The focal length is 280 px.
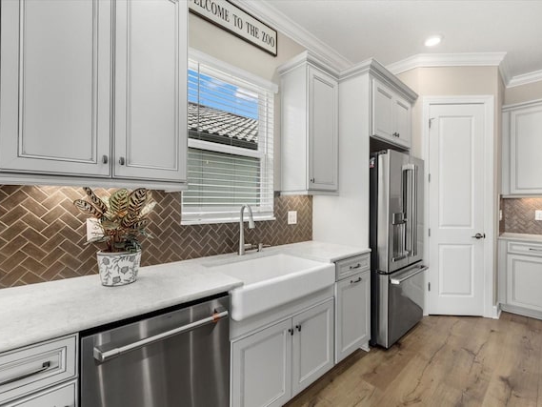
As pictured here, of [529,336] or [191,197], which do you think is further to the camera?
[529,336]

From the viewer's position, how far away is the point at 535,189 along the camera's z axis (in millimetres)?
3375

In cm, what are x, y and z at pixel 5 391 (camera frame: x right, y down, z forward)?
(-80, 56, 82)

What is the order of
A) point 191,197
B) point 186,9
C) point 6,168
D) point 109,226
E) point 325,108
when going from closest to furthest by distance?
point 6,168 → point 109,226 → point 186,9 → point 191,197 → point 325,108

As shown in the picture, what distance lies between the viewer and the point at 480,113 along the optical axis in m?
3.26

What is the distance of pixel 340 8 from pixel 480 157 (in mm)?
2266

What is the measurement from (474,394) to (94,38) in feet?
10.2

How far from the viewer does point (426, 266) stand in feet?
10.0

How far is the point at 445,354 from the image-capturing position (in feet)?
8.11

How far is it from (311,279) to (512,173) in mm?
3313

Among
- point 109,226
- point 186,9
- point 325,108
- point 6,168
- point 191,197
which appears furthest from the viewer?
point 325,108

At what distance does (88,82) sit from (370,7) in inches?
92.3

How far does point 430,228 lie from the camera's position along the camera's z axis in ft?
10.8

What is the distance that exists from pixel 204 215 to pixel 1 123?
1.23m

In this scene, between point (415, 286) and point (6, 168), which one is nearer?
point (6, 168)

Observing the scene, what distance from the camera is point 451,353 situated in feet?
8.15

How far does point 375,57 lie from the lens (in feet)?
10.9

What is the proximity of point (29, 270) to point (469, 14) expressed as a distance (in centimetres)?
377

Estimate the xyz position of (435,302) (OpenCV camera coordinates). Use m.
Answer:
(1.89, 1.14, 3.28)

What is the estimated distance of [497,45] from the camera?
3042 mm

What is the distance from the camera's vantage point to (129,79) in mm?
1328

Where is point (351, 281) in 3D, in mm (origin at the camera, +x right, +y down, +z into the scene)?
(642, 623, 2251)

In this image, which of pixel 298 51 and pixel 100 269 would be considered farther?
pixel 298 51
